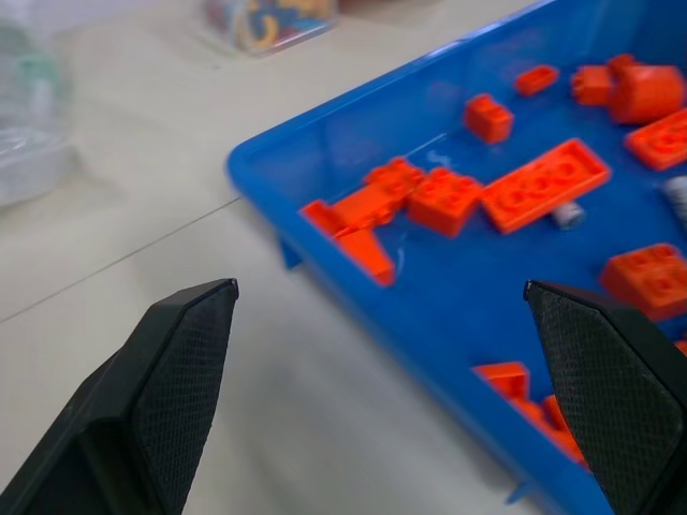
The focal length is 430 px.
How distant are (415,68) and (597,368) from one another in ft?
0.72

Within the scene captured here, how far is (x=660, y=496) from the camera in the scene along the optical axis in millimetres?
60

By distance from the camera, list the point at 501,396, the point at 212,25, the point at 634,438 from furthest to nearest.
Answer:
1. the point at 212,25
2. the point at 501,396
3. the point at 634,438

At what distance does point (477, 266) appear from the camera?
227 mm

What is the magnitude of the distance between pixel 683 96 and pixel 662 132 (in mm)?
35

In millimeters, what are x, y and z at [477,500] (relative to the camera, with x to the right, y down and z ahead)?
(52, 93, 161)

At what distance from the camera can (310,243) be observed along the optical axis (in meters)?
0.17

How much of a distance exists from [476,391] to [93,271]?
229 mm

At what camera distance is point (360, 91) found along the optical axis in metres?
0.24

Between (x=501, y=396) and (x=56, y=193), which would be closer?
(x=501, y=396)

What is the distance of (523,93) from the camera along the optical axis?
32.2 cm

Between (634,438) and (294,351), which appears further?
(294,351)

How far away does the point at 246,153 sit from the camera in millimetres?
213

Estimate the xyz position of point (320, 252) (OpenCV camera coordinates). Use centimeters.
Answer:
(-0.9, -0.3, 17.2)

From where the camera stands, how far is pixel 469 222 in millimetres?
246

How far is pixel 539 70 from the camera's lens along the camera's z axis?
1.057ft

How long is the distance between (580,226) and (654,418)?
206mm

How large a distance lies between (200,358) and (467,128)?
276 mm

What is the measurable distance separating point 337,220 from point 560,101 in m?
0.21

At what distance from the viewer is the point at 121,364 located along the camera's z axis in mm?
64

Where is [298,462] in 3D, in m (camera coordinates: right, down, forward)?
(-0.019, 0.084, 0.174)

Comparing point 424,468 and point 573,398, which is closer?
point 573,398

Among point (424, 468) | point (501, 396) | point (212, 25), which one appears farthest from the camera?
point (212, 25)
